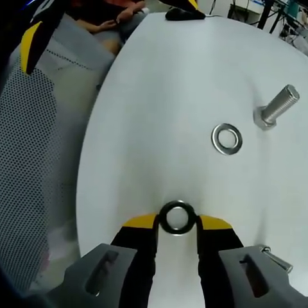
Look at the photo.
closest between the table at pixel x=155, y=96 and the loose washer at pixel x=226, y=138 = the loose washer
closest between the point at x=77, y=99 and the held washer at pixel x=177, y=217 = the held washer at pixel x=177, y=217
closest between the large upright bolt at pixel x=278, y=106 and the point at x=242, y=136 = the large upright bolt at pixel x=278, y=106
